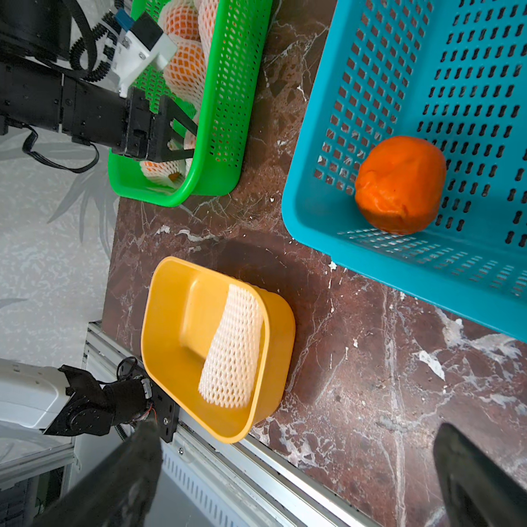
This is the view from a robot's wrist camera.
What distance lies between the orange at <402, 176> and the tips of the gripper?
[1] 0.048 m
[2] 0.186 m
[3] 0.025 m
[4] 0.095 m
2
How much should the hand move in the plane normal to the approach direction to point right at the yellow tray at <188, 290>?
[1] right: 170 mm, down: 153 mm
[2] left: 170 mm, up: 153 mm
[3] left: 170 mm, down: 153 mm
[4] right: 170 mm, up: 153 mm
3
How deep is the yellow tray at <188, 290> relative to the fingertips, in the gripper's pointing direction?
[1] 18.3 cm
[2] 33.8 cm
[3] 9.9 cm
2
